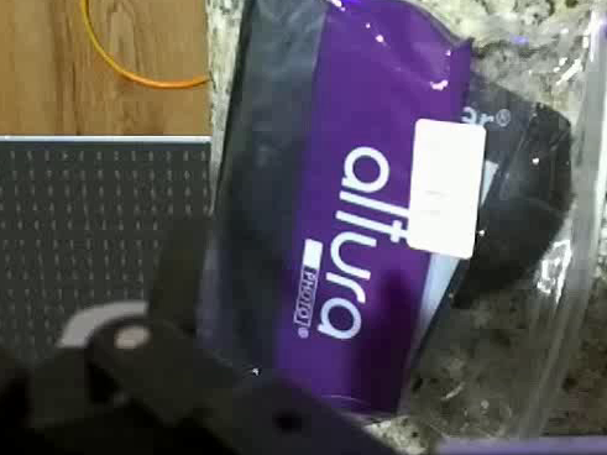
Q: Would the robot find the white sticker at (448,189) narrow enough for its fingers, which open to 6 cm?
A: yes
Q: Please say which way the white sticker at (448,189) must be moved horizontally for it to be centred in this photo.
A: left
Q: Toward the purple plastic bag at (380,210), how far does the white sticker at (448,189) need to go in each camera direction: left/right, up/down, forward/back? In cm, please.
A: left by 2.4, then down by 0.8, then forward by 1.1
